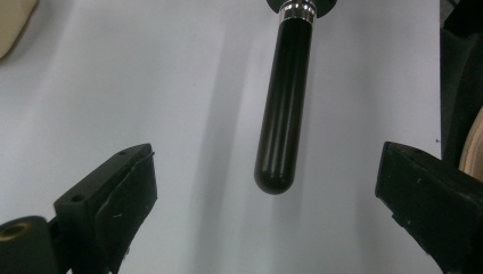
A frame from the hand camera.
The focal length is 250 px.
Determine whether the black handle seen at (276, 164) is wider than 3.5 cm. no
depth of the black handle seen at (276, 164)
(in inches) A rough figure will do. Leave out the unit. 4
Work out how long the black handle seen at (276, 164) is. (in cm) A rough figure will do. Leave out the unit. 8
